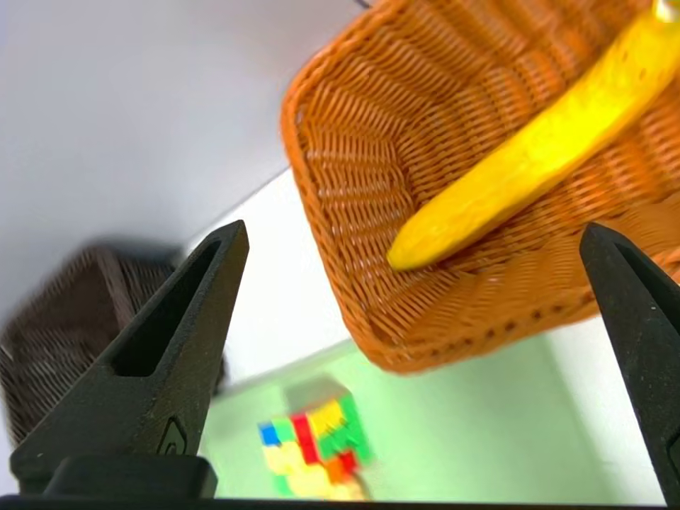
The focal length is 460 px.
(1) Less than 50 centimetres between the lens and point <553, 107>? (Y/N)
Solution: Y.
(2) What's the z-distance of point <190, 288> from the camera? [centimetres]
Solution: 9.9
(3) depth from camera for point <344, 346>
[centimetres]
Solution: 38.3
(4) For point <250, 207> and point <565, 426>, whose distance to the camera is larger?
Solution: point <250, 207>
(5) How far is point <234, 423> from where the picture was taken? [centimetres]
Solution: 46.7
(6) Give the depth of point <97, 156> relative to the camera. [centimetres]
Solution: 32.3
